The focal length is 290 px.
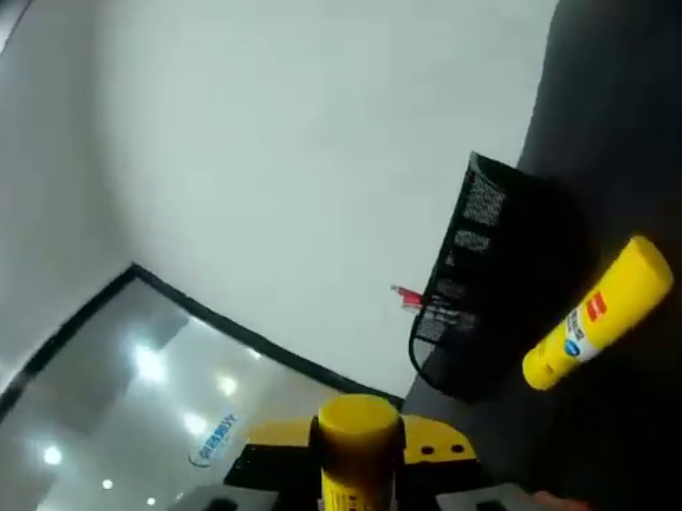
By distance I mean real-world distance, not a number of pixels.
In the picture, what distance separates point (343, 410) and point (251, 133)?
0.736m

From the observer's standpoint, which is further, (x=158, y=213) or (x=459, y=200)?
(x=158, y=213)

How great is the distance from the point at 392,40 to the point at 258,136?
396 mm

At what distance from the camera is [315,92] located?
571 mm

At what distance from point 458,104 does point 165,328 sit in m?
1.365

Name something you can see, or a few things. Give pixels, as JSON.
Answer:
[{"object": "holder", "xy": [477, 283]}]

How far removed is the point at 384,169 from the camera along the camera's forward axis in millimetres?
600

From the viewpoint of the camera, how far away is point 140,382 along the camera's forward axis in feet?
2.974

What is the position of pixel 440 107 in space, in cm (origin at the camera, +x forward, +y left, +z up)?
(48.9, -18.2, 28.9)

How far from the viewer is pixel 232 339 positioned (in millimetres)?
1156

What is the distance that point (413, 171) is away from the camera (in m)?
0.576

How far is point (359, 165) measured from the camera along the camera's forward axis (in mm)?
620

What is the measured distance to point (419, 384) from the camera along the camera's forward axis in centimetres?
76.0

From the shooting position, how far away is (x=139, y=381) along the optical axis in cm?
90.9

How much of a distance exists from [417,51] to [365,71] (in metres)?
0.113

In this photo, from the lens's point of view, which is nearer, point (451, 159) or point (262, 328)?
point (451, 159)

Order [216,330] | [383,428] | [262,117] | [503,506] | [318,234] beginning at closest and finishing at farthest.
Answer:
[503,506], [383,428], [262,117], [318,234], [216,330]

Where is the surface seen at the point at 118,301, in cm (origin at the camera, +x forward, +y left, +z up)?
(122.0, 119.0, -20.8)
